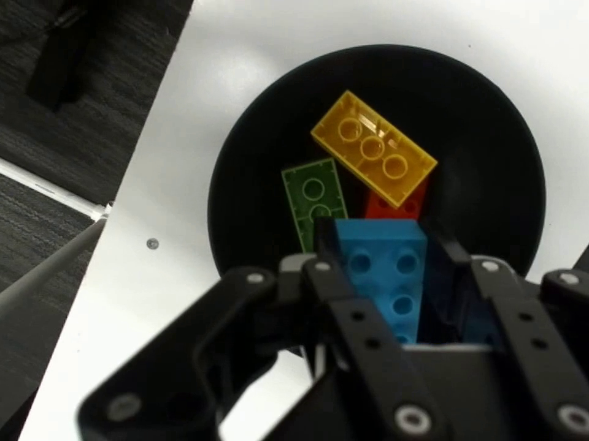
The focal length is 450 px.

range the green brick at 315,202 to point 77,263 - 41.1 inches
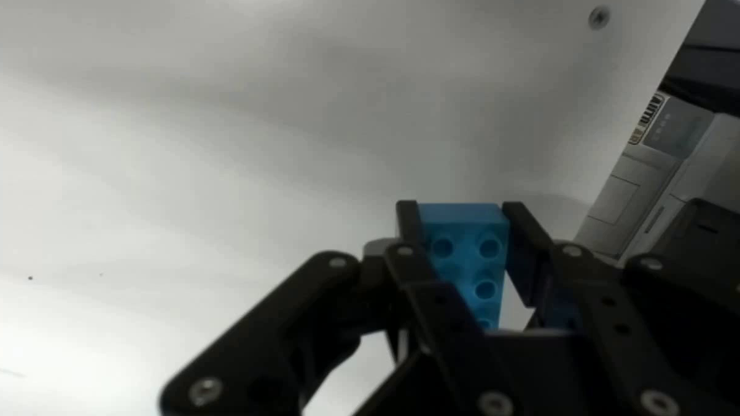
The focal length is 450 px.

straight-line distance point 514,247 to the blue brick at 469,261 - 0.6 inches
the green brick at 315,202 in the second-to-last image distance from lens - 10.5 inches
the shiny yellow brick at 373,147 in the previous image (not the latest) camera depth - 9.5 inches
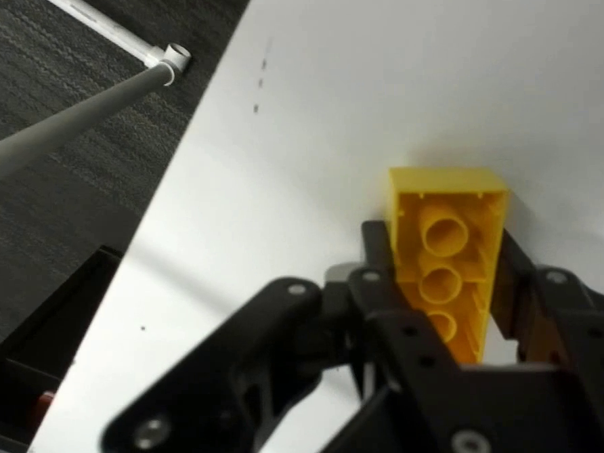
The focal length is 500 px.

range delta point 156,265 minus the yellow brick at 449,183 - 1.6 inches
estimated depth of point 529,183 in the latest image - 6.0 inches
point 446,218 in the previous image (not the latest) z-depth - 6.1 inches
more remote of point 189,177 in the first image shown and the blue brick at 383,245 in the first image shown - point 189,177 in the first image shown
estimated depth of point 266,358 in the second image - 3.4 inches
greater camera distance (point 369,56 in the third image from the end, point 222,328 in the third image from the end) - point 369,56 in the third image from the end
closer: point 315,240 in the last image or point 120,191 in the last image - point 315,240 in the last image
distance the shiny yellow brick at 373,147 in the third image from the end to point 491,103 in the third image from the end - 2.4 inches
